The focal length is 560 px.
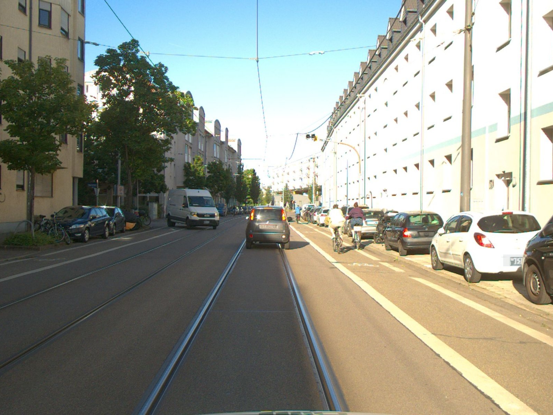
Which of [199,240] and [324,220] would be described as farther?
[324,220]

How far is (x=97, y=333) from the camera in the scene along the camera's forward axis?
21.9 feet

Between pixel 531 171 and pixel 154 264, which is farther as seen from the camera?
pixel 531 171

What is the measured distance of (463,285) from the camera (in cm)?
1187

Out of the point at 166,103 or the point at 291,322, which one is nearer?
the point at 291,322

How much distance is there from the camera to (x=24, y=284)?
10777 mm

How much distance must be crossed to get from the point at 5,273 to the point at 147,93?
22.6 m

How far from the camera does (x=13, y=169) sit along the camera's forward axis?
22017 millimetres

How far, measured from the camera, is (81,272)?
1261 cm

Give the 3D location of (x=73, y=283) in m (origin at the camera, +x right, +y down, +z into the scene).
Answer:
(-4.00, 1.42, 10.98)

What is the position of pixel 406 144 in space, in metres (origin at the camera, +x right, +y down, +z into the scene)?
(7.55, -3.49, 32.38)

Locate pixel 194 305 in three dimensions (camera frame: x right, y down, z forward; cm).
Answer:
(-126, 144, 860)

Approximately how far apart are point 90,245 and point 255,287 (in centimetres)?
1378

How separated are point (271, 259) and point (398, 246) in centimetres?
554

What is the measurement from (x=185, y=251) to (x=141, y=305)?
1040cm

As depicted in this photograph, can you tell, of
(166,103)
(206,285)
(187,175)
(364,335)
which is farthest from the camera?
(187,175)

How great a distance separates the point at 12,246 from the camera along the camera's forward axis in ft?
65.6

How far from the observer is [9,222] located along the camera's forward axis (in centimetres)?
2541

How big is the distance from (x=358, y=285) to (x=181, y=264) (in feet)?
17.2

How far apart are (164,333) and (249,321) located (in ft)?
3.96

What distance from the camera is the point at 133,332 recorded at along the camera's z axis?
6.74 m

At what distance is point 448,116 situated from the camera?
25.3 meters

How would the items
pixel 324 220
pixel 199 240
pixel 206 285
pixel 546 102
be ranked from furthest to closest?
pixel 324 220 → pixel 199 240 → pixel 546 102 → pixel 206 285
